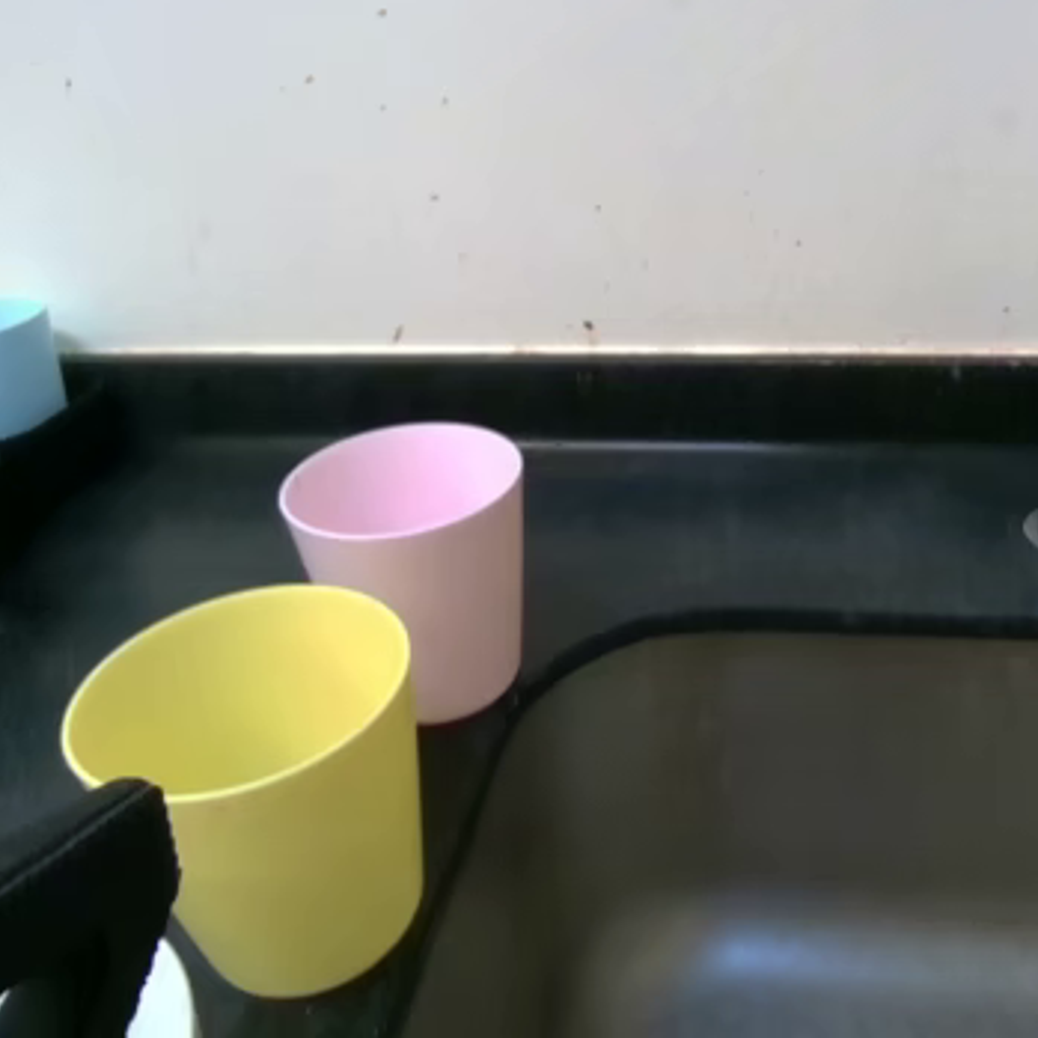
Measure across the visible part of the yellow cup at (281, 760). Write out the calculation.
Real size ≈ 10.0 cm
Opposite edges: (177, 613), (403, 931)
Size in pixels = √((403 - 177)² + (931 - 613)²) = 390 px
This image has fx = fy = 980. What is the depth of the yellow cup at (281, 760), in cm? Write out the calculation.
Distance from the camera = focal length × real size / size in pixels = 980 × 10.0 / 390 = 25.1 cm
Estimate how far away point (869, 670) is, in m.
0.376
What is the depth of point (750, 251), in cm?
46.1
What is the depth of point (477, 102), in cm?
44.1
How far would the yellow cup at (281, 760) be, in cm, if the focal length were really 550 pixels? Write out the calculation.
Distance from the camera = focal length × real size / size in pixels = 550 × 10.0 / 390 = 14.1 cm
